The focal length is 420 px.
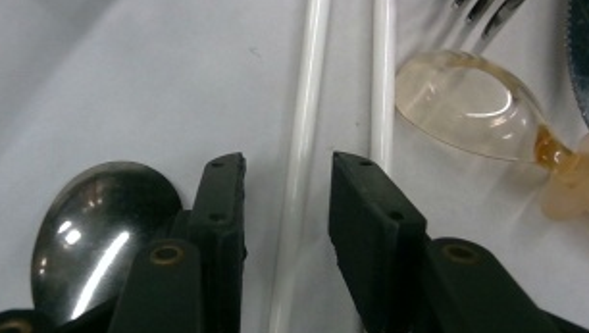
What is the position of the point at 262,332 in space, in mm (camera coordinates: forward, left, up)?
(114, 9, -45)

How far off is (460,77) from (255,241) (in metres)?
0.076

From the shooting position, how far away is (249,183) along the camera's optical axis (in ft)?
0.383

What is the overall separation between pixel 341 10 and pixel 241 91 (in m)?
0.039

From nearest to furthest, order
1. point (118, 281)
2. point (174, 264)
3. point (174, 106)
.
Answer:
point (174, 264) < point (118, 281) < point (174, 106)

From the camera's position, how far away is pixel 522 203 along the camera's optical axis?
0.127m

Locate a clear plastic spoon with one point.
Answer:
[470,104]

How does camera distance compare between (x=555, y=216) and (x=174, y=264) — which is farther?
(x=555, y=216)

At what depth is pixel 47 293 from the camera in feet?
0.318

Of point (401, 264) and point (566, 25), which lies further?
point (566, 25)

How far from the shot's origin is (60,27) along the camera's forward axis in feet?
0.371

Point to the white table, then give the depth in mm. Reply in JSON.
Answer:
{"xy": [137, 52], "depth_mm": 116}

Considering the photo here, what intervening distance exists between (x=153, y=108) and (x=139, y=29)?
2.4cm

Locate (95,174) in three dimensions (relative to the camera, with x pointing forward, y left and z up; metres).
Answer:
(0.109, 0.054, -0.002)

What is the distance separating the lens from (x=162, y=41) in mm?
117

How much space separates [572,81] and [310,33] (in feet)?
0.243

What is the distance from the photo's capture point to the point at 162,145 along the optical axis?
11.4 cm

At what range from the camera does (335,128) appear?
122 mm

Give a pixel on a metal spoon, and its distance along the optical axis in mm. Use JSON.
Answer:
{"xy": [97, 237], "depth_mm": 102}

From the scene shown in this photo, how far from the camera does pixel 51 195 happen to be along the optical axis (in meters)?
0.109
